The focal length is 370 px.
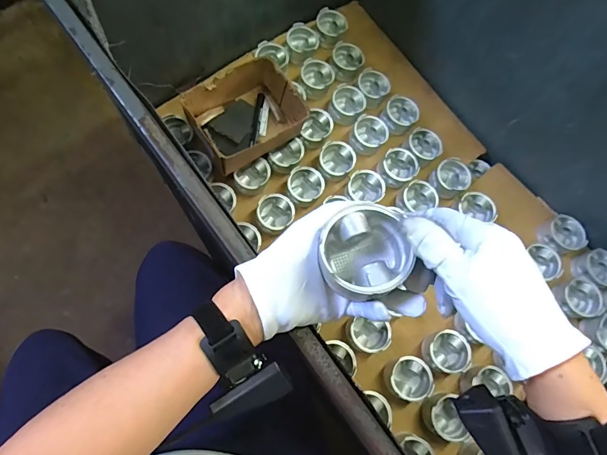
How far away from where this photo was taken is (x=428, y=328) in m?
0.781

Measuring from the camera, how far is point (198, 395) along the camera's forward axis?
0.300m

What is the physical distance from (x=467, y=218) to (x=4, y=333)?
43.59 inches

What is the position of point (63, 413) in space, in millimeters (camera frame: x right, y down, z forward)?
(-169, 131, 251)

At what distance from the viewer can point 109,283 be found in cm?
97.5

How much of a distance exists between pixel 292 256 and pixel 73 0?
44.6cm

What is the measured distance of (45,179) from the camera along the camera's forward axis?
41.17 inches

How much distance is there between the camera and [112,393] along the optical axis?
26.4cm

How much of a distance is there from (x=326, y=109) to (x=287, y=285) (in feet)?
2.153

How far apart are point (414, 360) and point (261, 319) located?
1.652 ft

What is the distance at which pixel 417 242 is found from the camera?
0.290 metres

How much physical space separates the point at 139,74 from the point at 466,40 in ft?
2.285

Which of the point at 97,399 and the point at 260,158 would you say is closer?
the point at 97,399

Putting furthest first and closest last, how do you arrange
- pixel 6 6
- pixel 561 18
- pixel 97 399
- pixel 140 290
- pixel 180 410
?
pixel 6 6 > pixel 561 18 > pixel 140 290 > pixel 180 410 > pixel 97 399

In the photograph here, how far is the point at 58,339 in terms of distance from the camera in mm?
594

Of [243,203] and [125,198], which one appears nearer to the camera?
[243,203]

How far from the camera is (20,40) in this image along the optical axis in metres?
1.124

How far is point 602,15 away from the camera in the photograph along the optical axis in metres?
0.629

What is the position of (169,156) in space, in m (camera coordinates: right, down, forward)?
(-0.143, -0.076, 0.388)

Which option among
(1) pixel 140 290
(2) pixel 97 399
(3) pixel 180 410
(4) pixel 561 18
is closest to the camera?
(2) pixel 97 399

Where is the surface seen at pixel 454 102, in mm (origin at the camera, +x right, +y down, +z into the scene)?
(365, -307, 945)

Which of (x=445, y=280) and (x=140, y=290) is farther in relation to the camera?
(x=140, y=290)

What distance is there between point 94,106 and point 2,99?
11.26 inches
